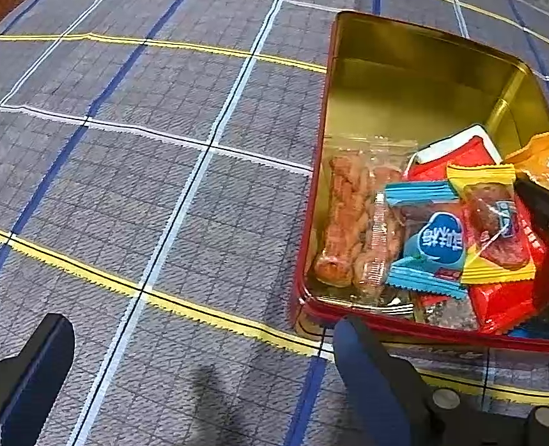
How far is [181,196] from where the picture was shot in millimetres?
240

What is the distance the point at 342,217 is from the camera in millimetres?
191

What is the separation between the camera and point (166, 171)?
0.817ft

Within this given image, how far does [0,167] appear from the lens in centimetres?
24.5

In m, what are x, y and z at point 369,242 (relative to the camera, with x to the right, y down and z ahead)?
(0.045, 0.009, 0.182)

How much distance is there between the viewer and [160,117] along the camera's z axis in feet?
0.89

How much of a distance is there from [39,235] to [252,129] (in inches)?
6.36

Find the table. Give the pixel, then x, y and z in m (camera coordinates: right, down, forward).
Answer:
[78, 163], at (-0.136, -0.042, 0.249)

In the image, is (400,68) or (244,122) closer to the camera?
(244,122)

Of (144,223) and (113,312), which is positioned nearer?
(113,312)

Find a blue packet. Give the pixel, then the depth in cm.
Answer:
(429, 246), 16.3 cm

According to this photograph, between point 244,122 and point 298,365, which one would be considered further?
point 244,122

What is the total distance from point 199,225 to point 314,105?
129mm

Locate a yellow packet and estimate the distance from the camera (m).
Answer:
(493,227), 0.163 m

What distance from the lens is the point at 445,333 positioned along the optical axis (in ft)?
0.52

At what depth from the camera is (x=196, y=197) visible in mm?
241

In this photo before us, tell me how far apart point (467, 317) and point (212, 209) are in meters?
0.16

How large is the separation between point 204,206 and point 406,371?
17.4cm

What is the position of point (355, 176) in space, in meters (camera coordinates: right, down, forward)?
(0.043, -0.024, 0.202)

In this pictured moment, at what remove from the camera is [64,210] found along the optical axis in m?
0.23
